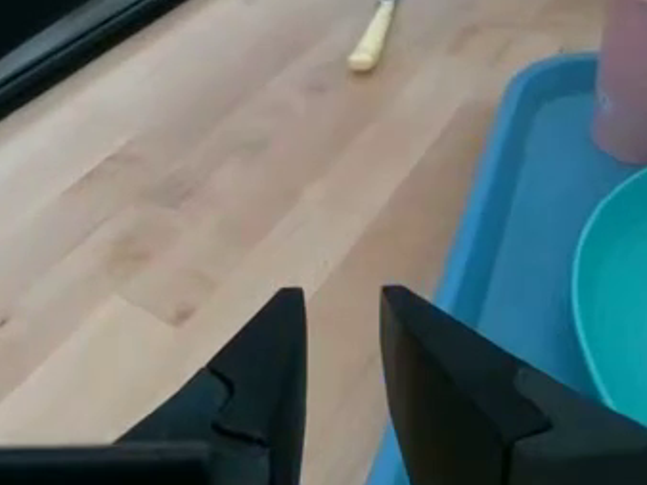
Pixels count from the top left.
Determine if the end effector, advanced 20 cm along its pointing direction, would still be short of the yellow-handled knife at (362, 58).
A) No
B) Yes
B

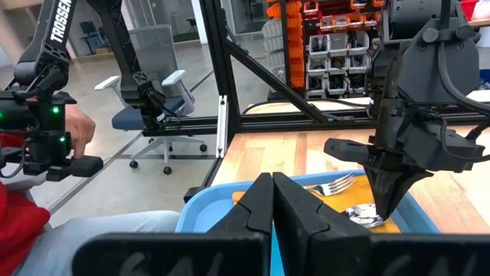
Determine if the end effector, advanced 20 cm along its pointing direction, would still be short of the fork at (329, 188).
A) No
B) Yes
B

